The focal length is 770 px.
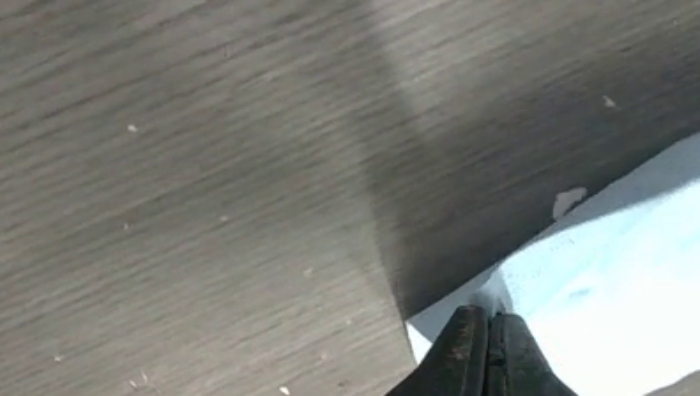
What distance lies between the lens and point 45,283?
161mm

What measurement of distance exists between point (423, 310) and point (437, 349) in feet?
0.239

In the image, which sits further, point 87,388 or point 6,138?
point 87,388

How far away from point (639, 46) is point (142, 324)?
122mm

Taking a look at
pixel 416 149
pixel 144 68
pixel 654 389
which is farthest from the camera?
pixel 654 389

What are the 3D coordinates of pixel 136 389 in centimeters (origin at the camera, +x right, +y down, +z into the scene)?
(-4.7, 4.3, 18.1)

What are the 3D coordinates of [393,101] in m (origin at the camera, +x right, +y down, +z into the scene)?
(0.009, -0.019, 0.155)

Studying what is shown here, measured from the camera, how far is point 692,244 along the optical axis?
19.5cm

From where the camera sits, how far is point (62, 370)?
174 mm

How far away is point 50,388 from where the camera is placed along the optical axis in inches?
6.90

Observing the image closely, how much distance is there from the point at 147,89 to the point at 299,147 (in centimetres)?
3.0

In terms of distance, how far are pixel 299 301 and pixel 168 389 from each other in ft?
0.120

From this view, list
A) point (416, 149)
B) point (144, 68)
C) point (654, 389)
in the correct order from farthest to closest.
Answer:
1. point (654, 389)
2. point (416, 149)
3. point (144, 68)

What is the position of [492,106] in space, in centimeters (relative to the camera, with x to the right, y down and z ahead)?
(3.1, -1.9, 16.1)

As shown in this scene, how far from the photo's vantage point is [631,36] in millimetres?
159

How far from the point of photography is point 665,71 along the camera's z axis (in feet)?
0.544

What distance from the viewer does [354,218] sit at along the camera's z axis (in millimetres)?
169

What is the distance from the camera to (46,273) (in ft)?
0.523

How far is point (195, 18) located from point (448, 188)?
64 mm

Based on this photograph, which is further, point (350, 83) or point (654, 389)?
point (654, 389)

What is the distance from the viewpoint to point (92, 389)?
0.585ft

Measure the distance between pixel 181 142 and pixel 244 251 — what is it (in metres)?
0.029

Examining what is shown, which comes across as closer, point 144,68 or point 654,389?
point 144,68
